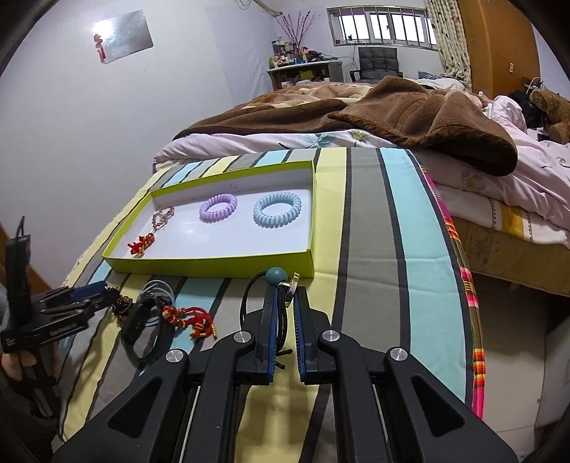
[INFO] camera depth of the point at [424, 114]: 383 mm
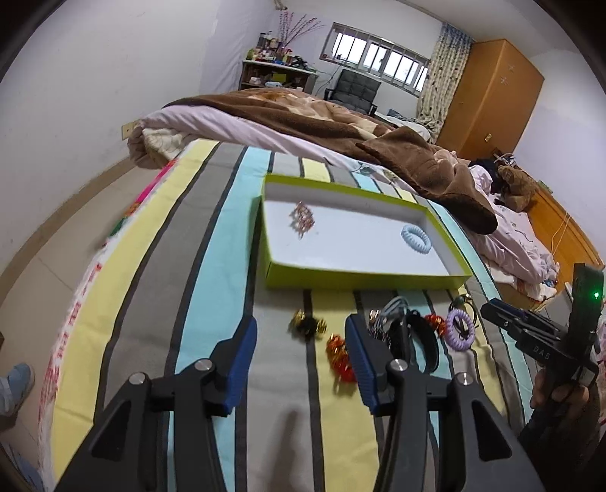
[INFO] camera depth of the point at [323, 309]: 203 mm
